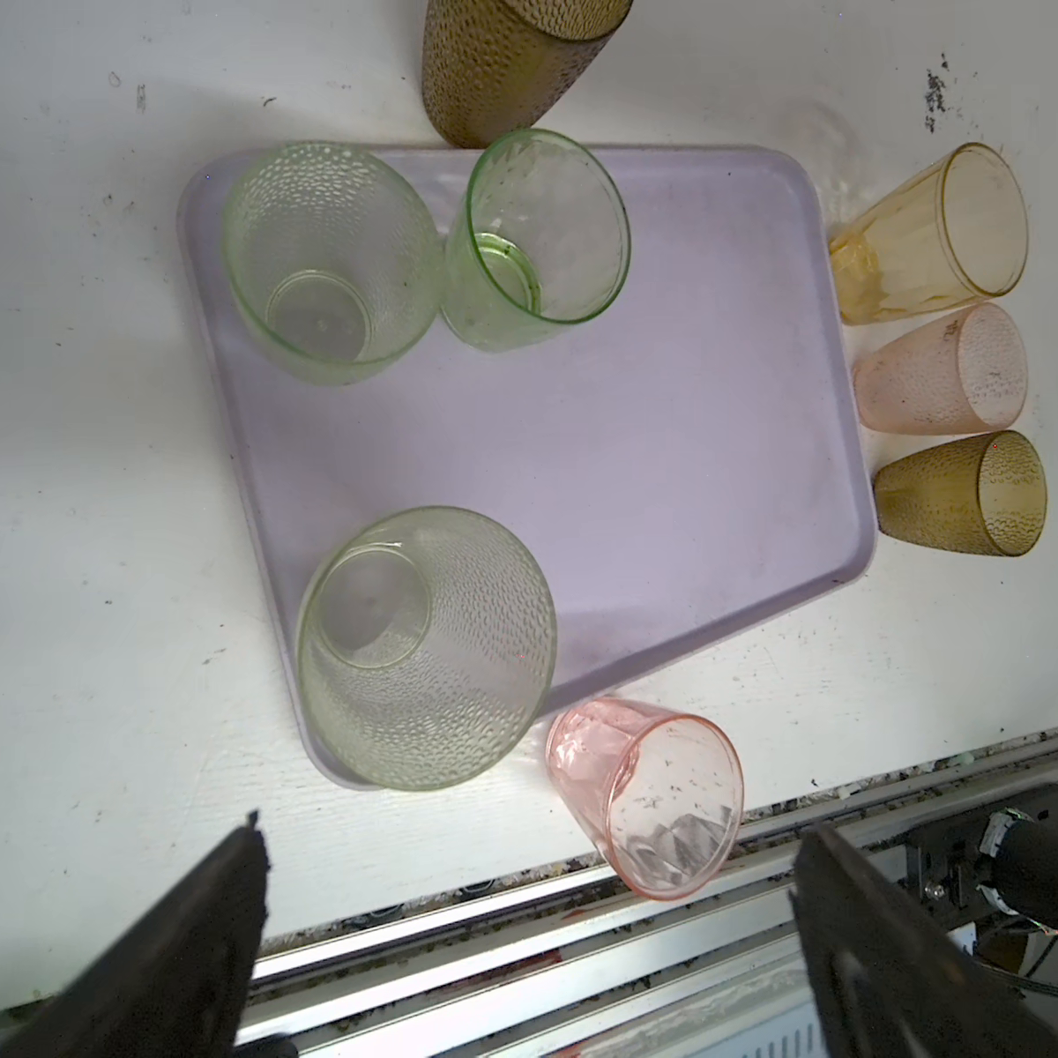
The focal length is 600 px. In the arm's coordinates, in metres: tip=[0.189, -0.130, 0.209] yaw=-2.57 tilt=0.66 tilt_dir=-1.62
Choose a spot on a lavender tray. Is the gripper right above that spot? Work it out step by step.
Lavender tray: at (674, 438)
Going straight down, the gripper lands at: (342, 656)
Error right in the image ≈ 0.188 m
Error up in the image ≈ 0.107 m
Image right, in the arm's axes = (cos(yaw), sin(yaw)) = (cos(-2.57), sin(-2.57)) = (-0.841, -0.541)
Image up, in the arm's axes = (-sin(yaw), cos(yaw)) = (0.541, -0.841)
Move = error right × image right + error up × image up = 0.188 × (-0.841, -0.541) + 0.107 × (0.541, -0.841) = (-0.100, -0.192) m
Target = tip + move = (0.189, -0.130) + (-0.100, -0.192) = (0.089, -0.322) m
Length of the move = √((-0.100)² + (-0.192)²) = 0.216 m
Lined up (within 0.02 m)? 0.216 ≥ 0.02, so no
